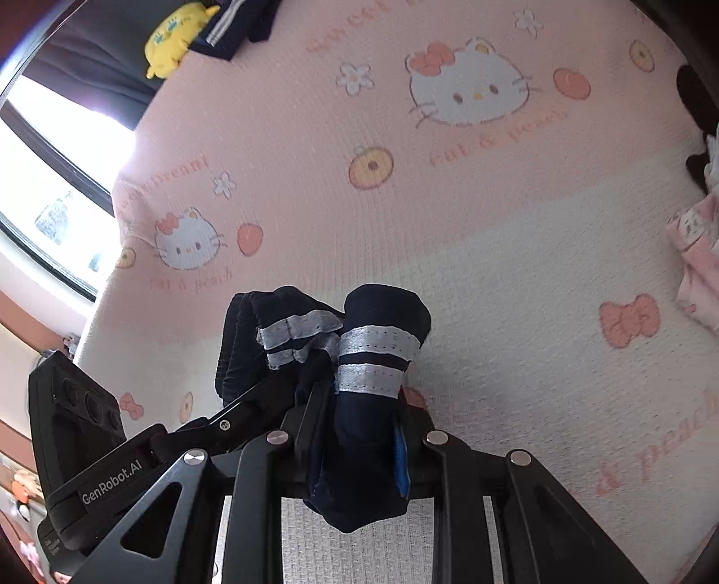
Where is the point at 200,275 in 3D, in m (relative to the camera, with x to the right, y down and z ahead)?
(-0.284, -0.060, 0.439)

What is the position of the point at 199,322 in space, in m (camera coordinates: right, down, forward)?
(-0.271, 0.024, 0.418)

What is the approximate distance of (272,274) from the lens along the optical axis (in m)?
0.338

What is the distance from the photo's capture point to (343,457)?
8.5cm

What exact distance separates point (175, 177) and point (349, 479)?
19.61 inches

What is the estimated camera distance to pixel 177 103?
0.283 metres

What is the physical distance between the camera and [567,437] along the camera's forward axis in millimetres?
94

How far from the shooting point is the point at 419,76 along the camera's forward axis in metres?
0.258

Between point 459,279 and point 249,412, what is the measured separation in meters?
0.149

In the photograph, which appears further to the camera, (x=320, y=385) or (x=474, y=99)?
(x=474, y=99)

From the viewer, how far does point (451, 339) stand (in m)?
0.161

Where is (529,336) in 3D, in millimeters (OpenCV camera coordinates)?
(94, 15, 132)

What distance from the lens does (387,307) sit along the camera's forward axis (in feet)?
0.332

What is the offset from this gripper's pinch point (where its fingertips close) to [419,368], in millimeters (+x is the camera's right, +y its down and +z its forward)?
(37, 0, 36)

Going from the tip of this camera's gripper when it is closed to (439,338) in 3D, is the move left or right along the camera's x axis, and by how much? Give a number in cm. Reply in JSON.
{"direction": "right", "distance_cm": 4.9}

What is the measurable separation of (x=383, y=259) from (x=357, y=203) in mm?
106

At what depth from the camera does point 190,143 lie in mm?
325

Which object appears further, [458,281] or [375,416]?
[458,281]

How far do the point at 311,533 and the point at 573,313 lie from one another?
21.4 cm

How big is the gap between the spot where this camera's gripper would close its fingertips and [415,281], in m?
0.097

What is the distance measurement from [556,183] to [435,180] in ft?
0.384

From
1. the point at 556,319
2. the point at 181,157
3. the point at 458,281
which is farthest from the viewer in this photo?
the point at 181,157

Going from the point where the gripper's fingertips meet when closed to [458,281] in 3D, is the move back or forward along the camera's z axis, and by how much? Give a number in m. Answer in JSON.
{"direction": "forward", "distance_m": 0.048}

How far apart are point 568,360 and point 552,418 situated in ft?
0.101

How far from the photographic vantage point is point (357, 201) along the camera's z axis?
300 millimetres

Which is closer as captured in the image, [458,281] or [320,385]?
[320,385]

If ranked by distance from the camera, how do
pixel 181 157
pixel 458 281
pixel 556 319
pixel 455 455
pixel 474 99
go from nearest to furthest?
1. pixel 455 455
2. pixel 556 319
3. pixel 458 281
4. pixel 474 99
5. pixel 181 157
